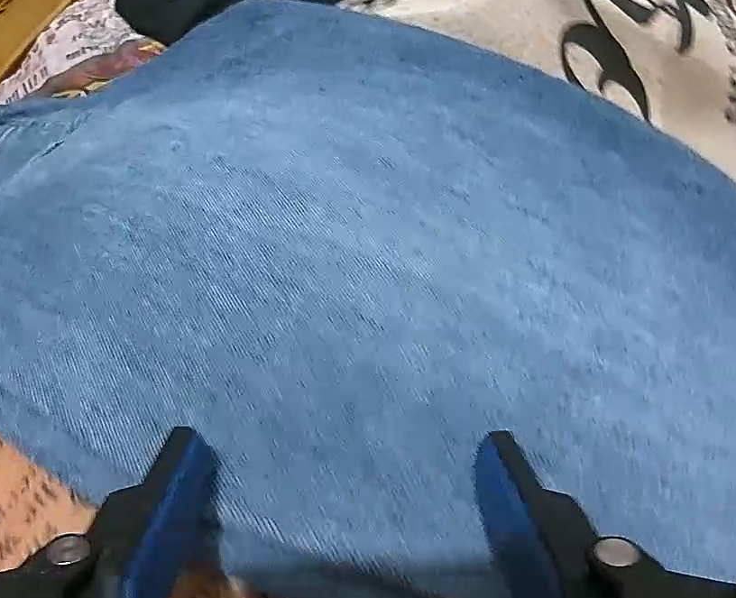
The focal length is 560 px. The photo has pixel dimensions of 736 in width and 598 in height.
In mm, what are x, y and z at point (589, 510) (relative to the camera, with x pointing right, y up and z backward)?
(52, -49, -117)

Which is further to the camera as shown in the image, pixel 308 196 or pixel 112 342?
pixel 308 196

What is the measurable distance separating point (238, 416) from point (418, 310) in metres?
0.05

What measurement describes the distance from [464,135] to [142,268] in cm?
11.4

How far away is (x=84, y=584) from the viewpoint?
6.5 centimetres

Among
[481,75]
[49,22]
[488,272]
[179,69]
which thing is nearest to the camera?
[488,272]

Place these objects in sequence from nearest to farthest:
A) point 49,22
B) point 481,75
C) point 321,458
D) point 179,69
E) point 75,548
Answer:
1. point 75,548
2. point 321,458
3. point 481,75
4. point 179,69
5. point 49,22

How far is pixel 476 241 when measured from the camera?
0.16 meters

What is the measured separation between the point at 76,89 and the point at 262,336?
354 mm

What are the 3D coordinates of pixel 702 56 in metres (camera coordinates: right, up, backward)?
(0.171, 0.123, -0.228)

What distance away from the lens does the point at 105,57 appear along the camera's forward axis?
39.5cm

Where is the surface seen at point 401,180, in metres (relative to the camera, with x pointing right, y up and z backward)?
(0.011, 0.037, -0.170)

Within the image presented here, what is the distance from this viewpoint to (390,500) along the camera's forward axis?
11.5cm

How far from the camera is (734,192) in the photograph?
17.2 cm

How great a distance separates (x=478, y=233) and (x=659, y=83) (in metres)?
0.17

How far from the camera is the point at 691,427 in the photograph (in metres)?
0.13

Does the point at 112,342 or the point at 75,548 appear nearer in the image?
the point at 75,548

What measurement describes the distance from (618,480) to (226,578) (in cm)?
9.4

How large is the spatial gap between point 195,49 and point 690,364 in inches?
10.36

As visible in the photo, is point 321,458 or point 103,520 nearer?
point 103,520

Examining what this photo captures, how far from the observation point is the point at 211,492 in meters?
0.11

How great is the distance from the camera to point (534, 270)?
154 millimetres

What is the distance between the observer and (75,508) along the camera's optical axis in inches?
4.35
